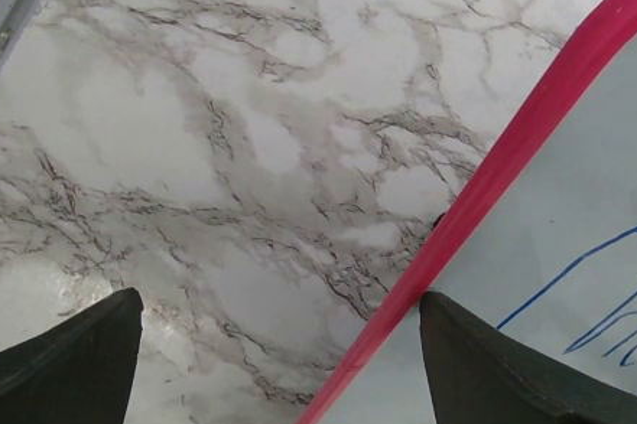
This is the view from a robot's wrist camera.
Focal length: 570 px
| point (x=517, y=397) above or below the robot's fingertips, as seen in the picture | Below |
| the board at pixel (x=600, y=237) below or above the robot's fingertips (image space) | Above |
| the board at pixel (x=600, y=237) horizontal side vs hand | Right |
